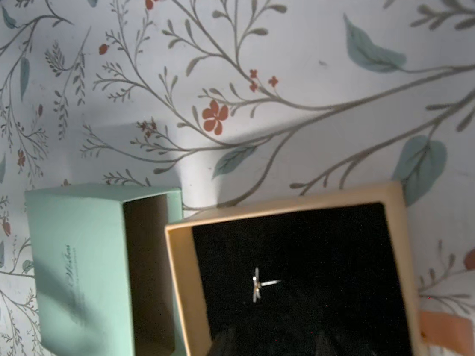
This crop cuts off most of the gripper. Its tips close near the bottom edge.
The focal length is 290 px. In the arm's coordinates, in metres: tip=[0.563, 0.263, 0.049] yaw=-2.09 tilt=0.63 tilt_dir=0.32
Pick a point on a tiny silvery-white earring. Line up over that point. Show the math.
Tiny silvery-white earring: at (271, 282)
Going straight down, the gripper lands at: (308, 315)
Gap right in the image ≈ -0.016 m
Gap up in the image ≈ 0.010 m
Image right, in the arm's axes = (cos(yaw), sin(yaw)) = (cos(-2.09), sin(-2.09)) = (-0.496, -0.868)
Image up, in the arm's axes = (-sin(yaw), cos(yaw)) = (0.868, -0.496)
Move = gap right × image right + gap up × image up = -0.016 × (-0.496, -0.868) + 0.010 × (0.868, -0.496) = (0.017, 0.009) m
Target = tip + move = (0.563, 0.263) + (0.017, 0.009) = (0.580, 0.272) m
Distance to move = √(0.017² + 0.009²) = 0.019 m
Lined up already (within 0.02 m)? 0.019 < 0.02, so yes
